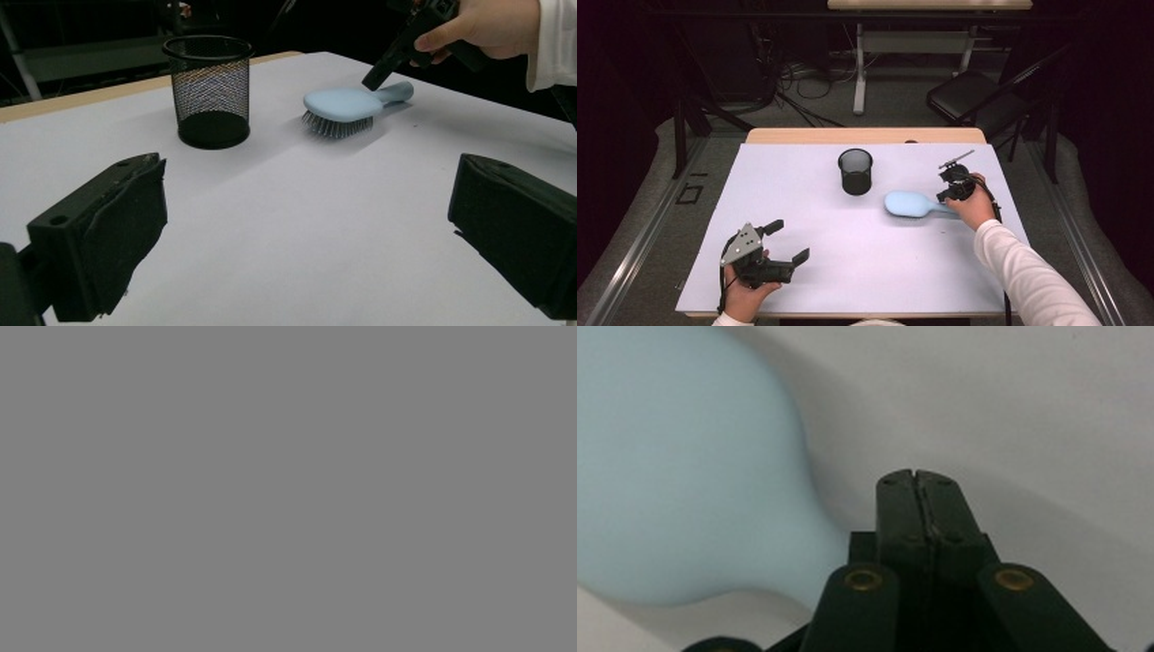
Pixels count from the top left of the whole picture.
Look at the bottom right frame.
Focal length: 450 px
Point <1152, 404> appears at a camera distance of 135 mm.
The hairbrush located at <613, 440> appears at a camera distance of 102 mm.
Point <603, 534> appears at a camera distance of 95 mm.
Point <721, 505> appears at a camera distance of 108 mm.
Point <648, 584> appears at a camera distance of 103 mm.
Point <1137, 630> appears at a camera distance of 125 mm.
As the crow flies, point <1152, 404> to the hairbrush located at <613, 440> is 149 mm.
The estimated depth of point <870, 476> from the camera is 138 mm.
